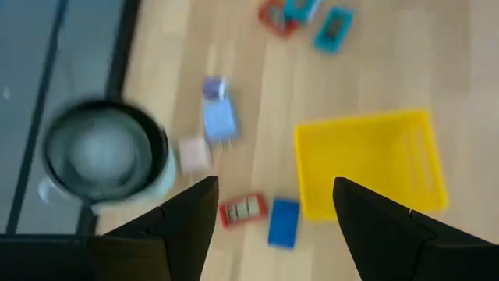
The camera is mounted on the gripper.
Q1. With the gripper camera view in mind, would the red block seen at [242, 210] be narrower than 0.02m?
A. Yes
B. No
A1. B

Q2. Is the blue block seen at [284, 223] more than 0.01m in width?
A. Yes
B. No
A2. A

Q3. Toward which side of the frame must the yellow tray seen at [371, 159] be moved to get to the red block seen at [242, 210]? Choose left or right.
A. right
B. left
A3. B

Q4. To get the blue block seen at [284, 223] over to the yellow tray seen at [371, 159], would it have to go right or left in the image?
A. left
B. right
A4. B

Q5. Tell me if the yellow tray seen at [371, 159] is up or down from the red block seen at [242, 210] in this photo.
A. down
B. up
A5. B

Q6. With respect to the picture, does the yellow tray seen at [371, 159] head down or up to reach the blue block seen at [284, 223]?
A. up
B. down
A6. B

